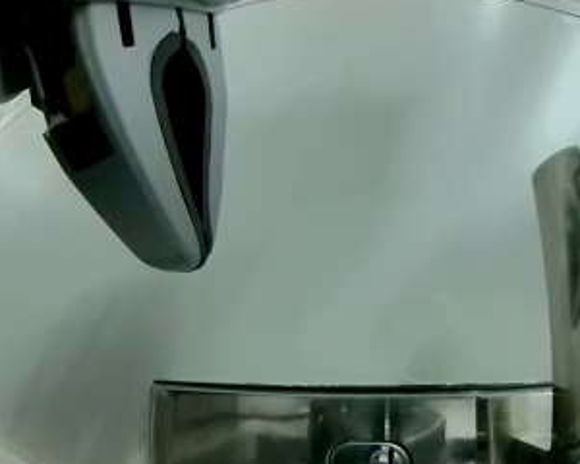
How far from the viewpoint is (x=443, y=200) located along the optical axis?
6.37 inches

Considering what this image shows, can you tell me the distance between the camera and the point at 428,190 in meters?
0.168

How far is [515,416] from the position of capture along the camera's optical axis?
0.083m

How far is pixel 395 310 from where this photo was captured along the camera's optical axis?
5.50 inches

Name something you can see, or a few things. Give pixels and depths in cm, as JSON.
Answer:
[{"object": "lock plate", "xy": [236, 439], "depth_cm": 12.6}, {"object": "handle", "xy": [579, 323], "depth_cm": 5.7}]

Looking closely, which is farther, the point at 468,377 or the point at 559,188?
the point at 468,377

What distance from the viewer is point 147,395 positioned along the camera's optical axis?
16.4 centimetres

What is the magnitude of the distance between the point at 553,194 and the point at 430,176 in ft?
0.304

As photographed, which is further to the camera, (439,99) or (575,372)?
(439,99)

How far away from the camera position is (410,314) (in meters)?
0.136

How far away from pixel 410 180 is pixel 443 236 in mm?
43

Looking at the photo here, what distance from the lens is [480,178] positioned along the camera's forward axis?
6.36 inches

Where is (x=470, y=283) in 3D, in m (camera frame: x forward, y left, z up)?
(0.133, -0.094, -0.023)

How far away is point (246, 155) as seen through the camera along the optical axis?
22.7 cm

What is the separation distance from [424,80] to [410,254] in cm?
15.4

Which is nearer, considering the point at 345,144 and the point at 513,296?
the point at 513,296

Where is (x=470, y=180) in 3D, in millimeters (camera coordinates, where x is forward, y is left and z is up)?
(163, -107, 38)

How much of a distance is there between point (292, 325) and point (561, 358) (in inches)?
5.04
